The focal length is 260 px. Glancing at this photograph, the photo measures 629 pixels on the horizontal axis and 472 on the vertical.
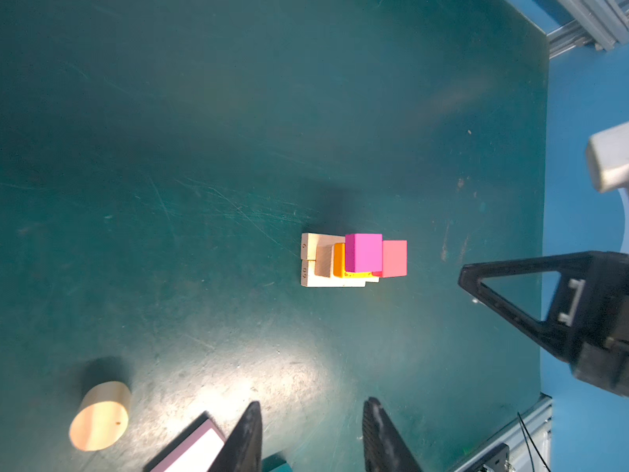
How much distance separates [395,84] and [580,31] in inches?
18.93

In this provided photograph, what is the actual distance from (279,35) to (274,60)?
2.2 cm

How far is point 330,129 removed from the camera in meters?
0.287

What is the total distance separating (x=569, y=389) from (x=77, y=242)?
32.81 inches

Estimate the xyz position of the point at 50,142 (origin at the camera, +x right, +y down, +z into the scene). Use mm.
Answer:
(-170, -56, 174)

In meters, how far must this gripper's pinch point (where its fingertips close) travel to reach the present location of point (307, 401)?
0.206

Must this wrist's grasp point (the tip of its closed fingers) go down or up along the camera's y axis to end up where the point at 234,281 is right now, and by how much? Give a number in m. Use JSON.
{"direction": "up", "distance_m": 0.020}

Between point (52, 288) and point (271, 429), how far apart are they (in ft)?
0.687

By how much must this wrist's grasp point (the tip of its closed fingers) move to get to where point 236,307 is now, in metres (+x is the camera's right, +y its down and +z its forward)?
(-0.068, 0.002, 0.143)

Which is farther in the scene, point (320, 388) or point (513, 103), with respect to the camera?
point (513, 103)

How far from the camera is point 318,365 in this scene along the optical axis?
0.900 feet

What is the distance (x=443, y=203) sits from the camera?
0.386m

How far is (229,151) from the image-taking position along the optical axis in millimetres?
233

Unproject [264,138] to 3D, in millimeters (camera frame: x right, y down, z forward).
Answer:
(-46, -82, 249)

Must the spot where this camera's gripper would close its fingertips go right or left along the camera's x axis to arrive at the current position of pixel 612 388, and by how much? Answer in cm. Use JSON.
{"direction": "right", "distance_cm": 15.4}

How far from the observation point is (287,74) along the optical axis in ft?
0.864

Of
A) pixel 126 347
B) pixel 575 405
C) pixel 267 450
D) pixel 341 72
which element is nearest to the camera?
pixel 126 347

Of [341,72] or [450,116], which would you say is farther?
[450,116]

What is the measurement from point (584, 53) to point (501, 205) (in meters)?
0.353

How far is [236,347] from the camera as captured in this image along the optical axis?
231 mm

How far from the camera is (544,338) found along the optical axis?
0.163 meters

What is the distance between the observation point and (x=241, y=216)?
23.6 centimetres

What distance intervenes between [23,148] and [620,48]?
0.856 metres

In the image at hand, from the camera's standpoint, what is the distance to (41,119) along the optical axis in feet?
0.568

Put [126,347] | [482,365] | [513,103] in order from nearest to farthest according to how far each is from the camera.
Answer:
[126,347], [482,365], [513,103]

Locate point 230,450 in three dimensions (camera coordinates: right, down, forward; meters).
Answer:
(-0.022, 0.053, 0.066)

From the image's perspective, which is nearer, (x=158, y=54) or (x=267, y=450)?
(x=158, y=54)
